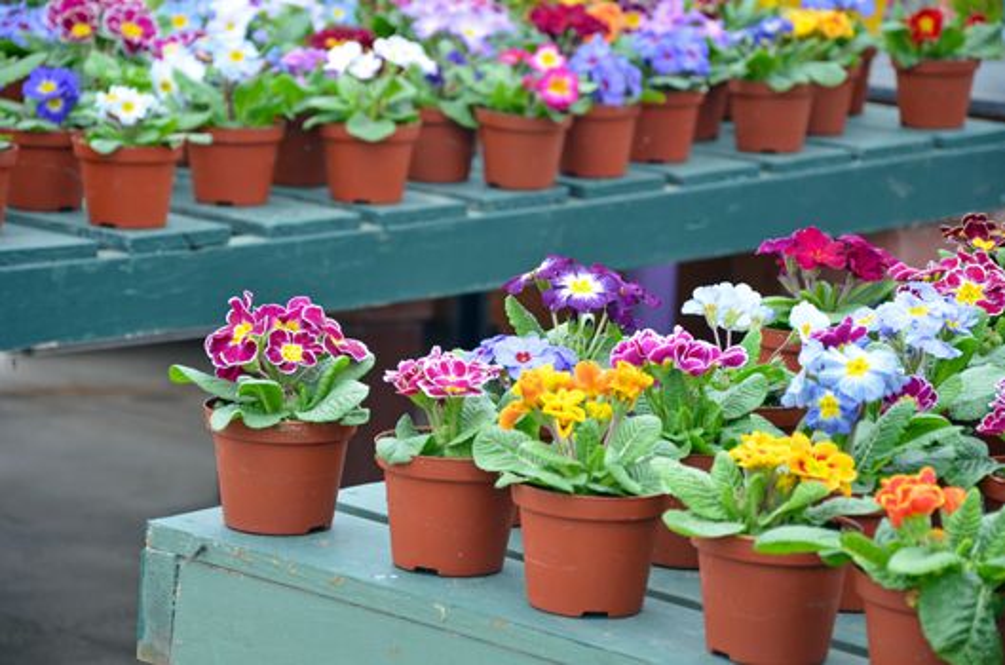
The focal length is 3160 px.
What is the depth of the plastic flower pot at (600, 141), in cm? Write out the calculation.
Edge pixels: (565, 141), (633, 141)
Physical size ~ 15.5 cm
Size in the image = 633 - 565 = 68 px
Distance from the camera = focal length * physical size / size in the image = 3160 * 15.5 / 68 = 720.3 cm
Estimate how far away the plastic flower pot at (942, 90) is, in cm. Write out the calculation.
Edge pixels: (895, 68), (978, 68)
Physical size ~ 22.7 cm
Size in the image = 978 - 895 = 83 px
Distance from the camera = focal length * physical size / size in the image = 3160 * 22.7 / 83 = 864.2 cm
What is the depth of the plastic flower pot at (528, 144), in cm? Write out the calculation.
Edge pixels: (476, 120), (570, 120)
Physical size ~ 20.6 cm
Size in the image = 570 - 476 = 94 px
Distance from the camera = focal length * physical size / size in the image = 3160 * 20.6 / 94 = 692.5 cm
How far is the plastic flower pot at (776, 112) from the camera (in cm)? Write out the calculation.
Edge pixels: (731, 113), (810, 113)
Physical size ~ 20.0 cm
Size in the image = 810 - 731 = 79 px
Distance from the camera = focal length * physical size / size in the image = 3160 * 20.0 / 79 = 800.0 cm
